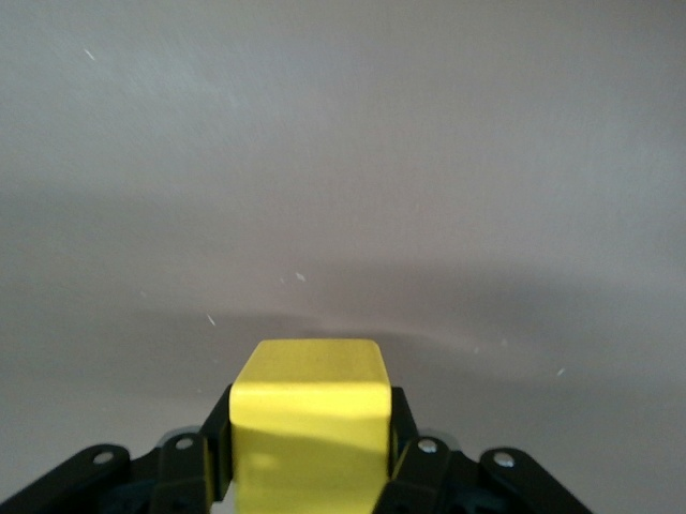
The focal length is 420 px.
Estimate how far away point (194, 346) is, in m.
0.225
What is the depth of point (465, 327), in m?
0.221
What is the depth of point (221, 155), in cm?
20.5
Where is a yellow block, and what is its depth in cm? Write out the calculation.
Location: (311, 398)
Opposite edges: (232, 426), (388, 426)
Size in pixels = 388 − 232 = 156 px
Physical size ≈ 4.8 cm
Depth = focal length × physical size / size in pixels = 420 × 4.8 / 156 = 12.9 cm
